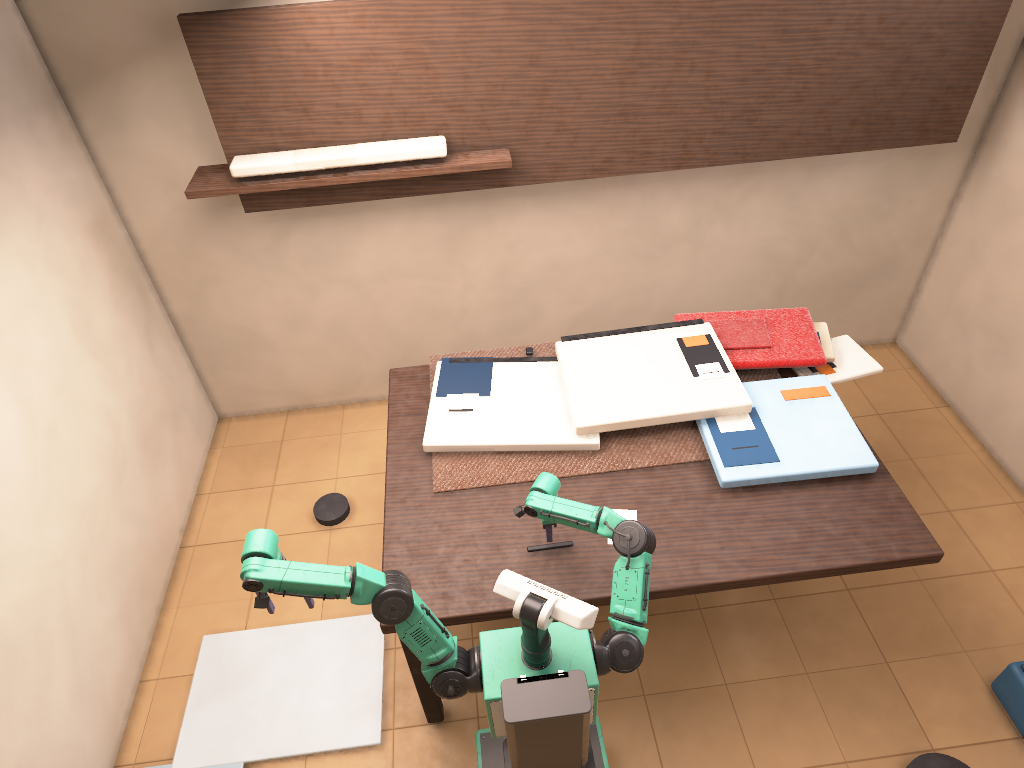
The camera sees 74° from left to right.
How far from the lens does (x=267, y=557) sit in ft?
4.55

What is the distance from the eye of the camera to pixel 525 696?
1294 millimetres

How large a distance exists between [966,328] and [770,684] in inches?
78.40

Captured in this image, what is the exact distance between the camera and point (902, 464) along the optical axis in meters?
3.15

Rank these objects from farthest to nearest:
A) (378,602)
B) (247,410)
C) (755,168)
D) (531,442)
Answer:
(247,410)
(755,168)
(531,442)
(378,602)

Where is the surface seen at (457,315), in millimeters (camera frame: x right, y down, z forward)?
(-269, -338, 3342)

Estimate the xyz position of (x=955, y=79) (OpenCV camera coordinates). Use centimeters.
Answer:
(170.9, -117.3, 261.2)

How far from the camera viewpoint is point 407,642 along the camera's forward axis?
147.2cm

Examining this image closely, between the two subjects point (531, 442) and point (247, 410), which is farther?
point (247, 410)

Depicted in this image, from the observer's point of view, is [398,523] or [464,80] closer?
[398,523]

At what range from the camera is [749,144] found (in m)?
2.70

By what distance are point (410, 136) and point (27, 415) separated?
1580 millimetres

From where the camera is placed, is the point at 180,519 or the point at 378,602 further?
the point at 180,519

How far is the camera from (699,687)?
244.5 centimetres

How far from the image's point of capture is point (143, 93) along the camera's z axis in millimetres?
2515

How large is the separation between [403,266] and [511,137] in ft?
2.76

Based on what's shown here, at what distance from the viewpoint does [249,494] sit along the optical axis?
3.22 metres

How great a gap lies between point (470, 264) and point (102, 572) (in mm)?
1913

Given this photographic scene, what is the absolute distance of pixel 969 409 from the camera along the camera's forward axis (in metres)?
3.27

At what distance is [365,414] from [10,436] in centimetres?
171.9

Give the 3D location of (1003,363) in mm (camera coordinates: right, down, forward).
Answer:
(2195, -92, 3028)

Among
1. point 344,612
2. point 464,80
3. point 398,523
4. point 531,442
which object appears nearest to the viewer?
point 398,523

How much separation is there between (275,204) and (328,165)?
0.32 m
